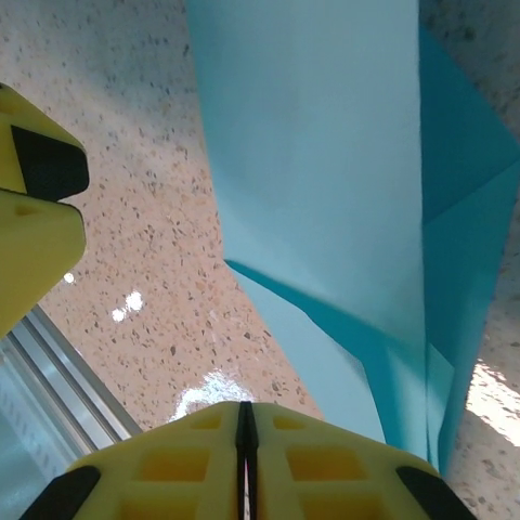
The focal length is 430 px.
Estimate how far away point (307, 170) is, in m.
0.137
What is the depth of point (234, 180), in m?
0.163
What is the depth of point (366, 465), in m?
0.062
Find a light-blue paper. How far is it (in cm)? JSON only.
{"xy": [386, 324], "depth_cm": 12.3}
